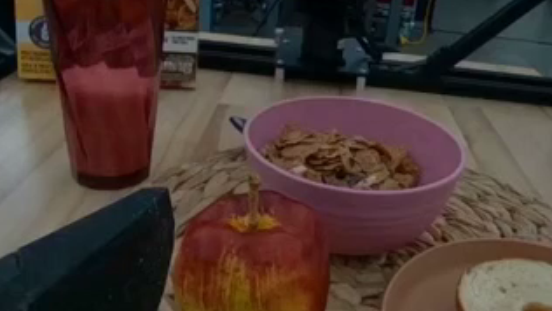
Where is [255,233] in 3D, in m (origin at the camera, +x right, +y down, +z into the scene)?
(-0.008, 0.035, 0.260)

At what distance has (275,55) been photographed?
797mm

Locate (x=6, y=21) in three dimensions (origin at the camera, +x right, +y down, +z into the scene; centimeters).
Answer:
(-131.2, -65.9, 286.0)

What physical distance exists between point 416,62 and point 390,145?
40.5cm

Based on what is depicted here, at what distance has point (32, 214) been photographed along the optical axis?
432 millimetres

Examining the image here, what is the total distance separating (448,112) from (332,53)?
0.169 meters

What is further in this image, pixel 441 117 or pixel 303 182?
pixel 441 117

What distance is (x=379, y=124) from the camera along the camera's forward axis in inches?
17.35

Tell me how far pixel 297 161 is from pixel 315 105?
7.7cm

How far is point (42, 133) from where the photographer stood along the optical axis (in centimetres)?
55.6

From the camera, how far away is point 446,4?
507.4 cm

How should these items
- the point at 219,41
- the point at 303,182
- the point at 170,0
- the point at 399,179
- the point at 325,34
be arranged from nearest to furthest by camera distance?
1. the point at 303,182
2. the point at 399,179
3. the point at 170,0
4. the point at 325,34
5. the point at 219,41

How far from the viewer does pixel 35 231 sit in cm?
41.3

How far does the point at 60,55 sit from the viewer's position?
1.396 feet

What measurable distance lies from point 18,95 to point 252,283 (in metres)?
0.488

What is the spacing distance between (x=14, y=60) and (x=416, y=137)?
0.503 metres

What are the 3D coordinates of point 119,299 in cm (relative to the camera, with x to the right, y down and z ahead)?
(-2.3, 2.1, 8.7)

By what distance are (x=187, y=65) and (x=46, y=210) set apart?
28.9cm

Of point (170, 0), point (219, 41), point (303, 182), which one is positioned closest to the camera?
point (303, 182)

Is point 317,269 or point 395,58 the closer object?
point 317,269

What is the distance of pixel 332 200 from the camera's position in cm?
32.4

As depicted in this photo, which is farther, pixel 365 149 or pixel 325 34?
pixel 325 34

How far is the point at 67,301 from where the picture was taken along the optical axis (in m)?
0.073
